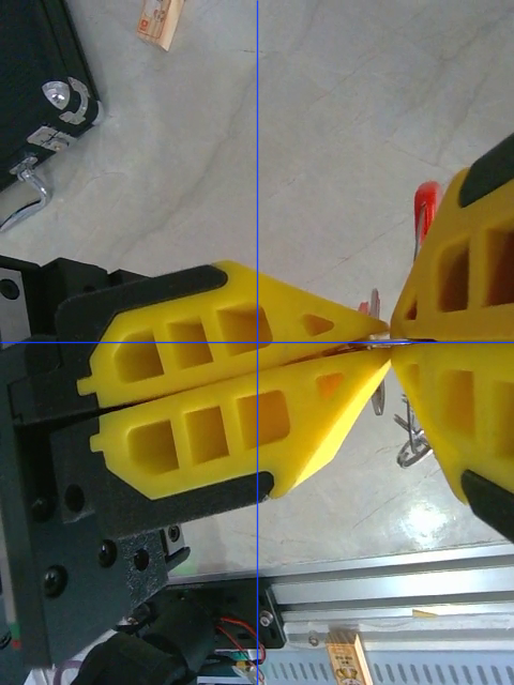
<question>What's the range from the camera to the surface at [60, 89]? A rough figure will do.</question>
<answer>~14 inches</answer>
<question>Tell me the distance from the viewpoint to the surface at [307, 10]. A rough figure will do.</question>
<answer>~13 inches</answer>
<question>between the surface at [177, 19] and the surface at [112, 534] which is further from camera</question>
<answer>the surface at [177, 19]</answer>
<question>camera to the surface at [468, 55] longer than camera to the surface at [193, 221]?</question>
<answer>nope</answer>
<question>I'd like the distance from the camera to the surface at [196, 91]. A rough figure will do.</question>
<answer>~15 inches</answer>
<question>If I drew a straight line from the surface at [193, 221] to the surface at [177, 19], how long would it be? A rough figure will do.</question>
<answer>~7 inches</answer>
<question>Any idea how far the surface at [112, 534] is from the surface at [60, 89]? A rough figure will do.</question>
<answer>~16 inches</answer>
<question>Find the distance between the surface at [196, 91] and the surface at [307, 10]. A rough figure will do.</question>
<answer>~4 inches</answer>
